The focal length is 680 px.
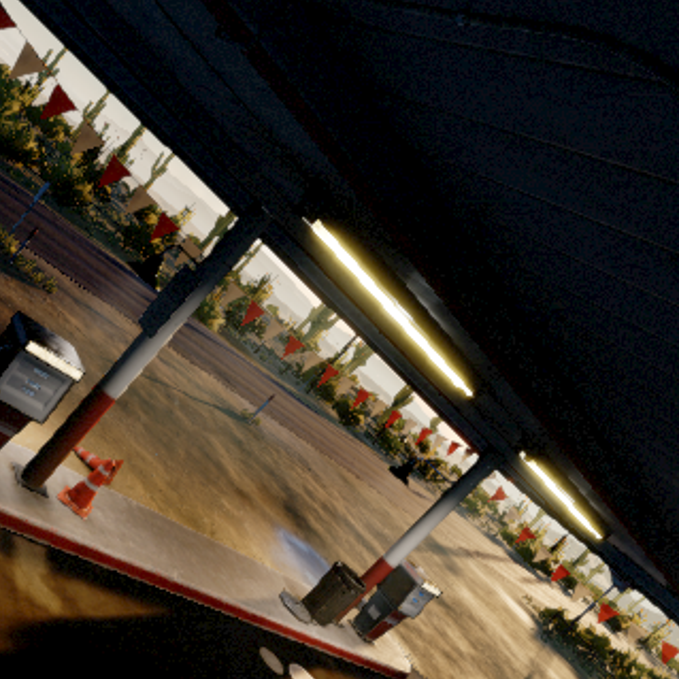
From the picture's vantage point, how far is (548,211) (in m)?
2.49

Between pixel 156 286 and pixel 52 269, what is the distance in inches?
399

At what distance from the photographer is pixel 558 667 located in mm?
26291

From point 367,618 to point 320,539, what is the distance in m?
3.89

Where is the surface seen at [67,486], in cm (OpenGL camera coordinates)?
(-325, -175, -753)

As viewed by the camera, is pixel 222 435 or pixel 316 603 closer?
pixel 316 603

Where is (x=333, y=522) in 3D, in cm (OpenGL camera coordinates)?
(-27, -485, -1769)

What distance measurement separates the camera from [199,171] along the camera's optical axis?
350 inches

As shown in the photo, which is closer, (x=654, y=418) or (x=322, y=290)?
(x=654, y=418)

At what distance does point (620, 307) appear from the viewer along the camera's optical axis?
2.74 m

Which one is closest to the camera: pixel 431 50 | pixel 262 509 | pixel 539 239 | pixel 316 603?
pixel 431 50

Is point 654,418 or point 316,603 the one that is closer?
point 654,418

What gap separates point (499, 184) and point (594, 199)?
0.49 m

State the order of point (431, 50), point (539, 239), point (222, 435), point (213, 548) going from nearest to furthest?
point (431, 50)
point (539, 239)
point (213, 548)
point (222, 435)

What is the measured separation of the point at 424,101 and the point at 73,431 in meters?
5.69

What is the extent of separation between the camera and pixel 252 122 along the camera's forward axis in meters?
5.00

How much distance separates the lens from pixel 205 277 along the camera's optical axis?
22.8 feet

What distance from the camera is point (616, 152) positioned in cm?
188

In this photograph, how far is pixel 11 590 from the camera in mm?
5517

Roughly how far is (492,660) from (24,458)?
52.4 feet

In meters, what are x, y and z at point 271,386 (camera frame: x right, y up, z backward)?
(-3.22, -2.18, -30.19)

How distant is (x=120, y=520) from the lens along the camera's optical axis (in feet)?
26.2

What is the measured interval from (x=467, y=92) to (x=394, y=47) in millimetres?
291
